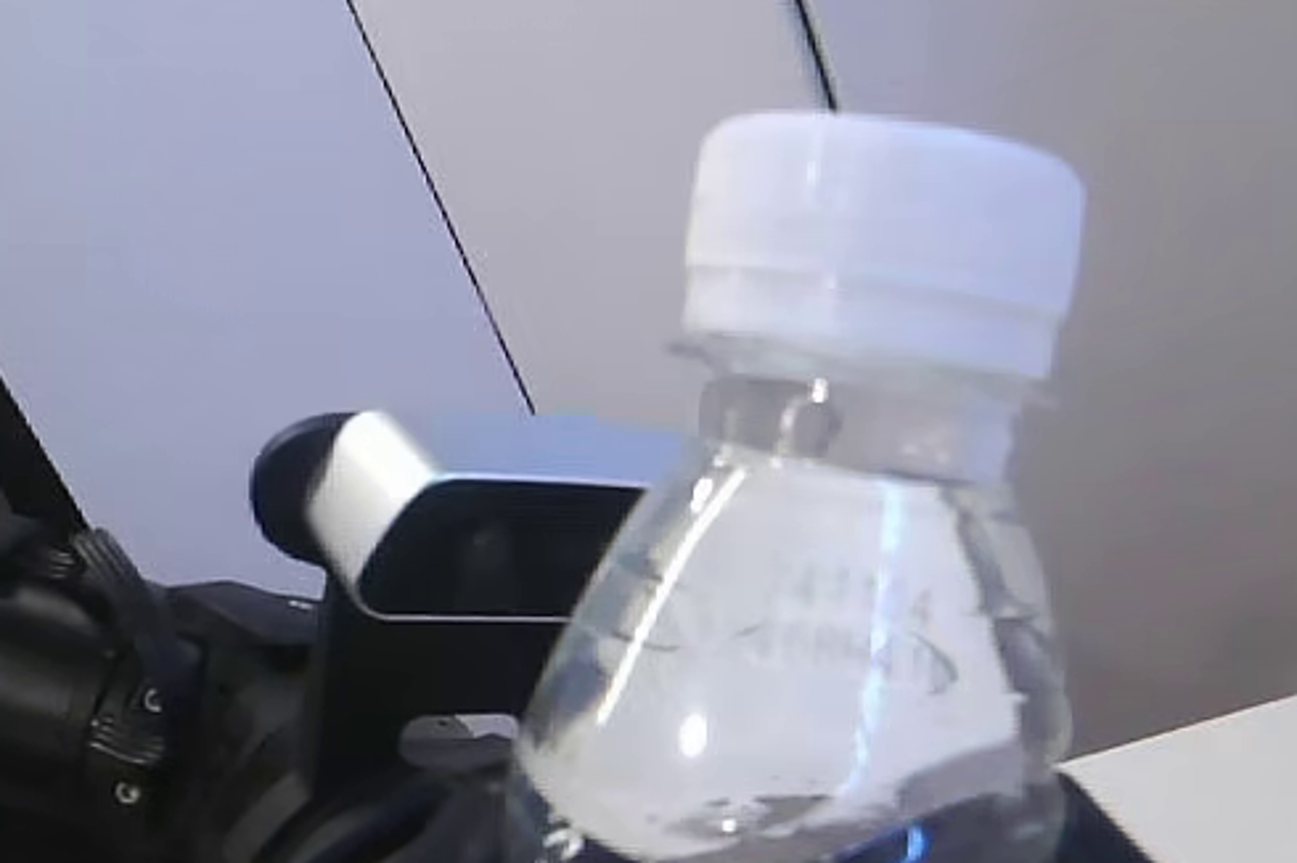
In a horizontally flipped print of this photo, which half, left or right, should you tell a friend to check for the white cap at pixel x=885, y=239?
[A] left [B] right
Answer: A
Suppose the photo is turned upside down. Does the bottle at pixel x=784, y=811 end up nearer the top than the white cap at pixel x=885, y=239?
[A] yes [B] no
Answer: A
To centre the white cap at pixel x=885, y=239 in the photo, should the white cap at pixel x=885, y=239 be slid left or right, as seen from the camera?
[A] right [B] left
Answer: B
